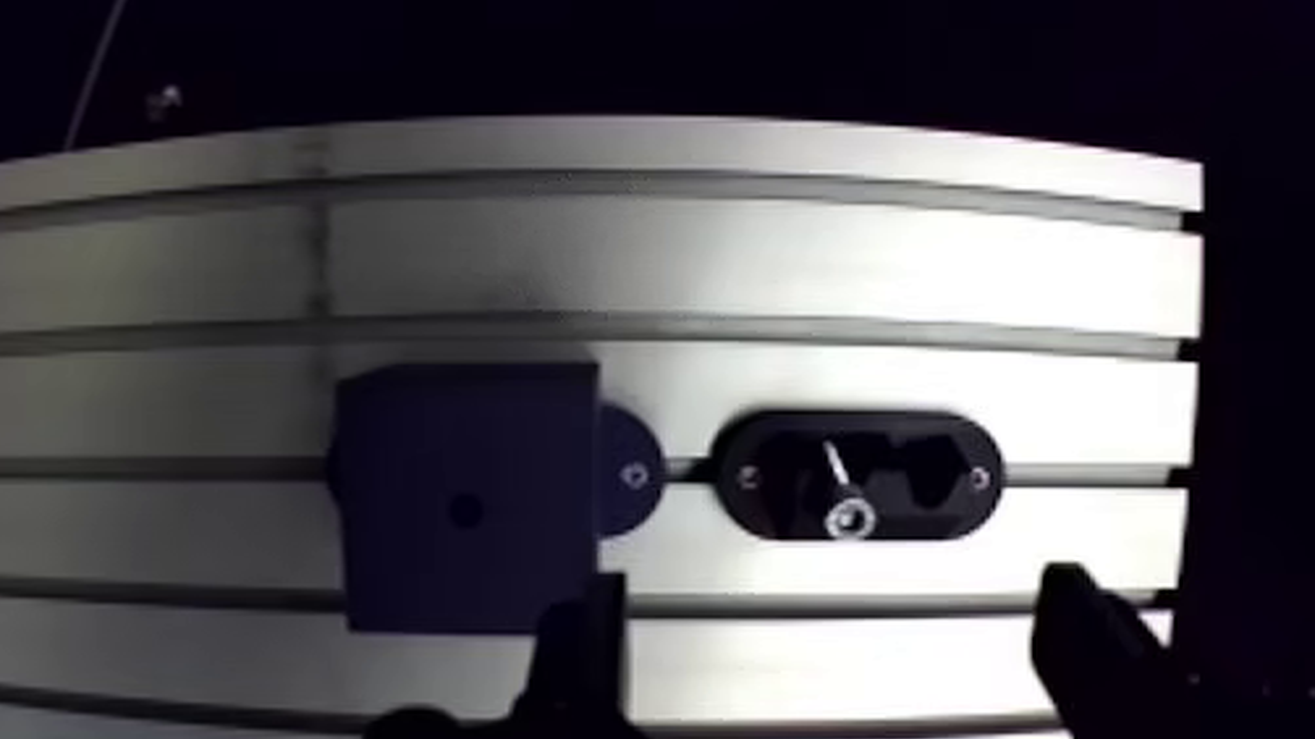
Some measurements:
From one end to the other, the black oval holder seen at <857, 478> is roughly 11.2 centimeters.
In this photo, of the dark blue block seen at <464, 499> and the slotted table seen at <865, 247>, the more distant one is the slotted table.
The black oval holder seen at <857, 478> appears at a camera distance of 31.6 centimeters.
As the crow flies, the black oval holder seen at <857, 478> to the dark blue block seen at <464, 499> is 12.3 centimeters.
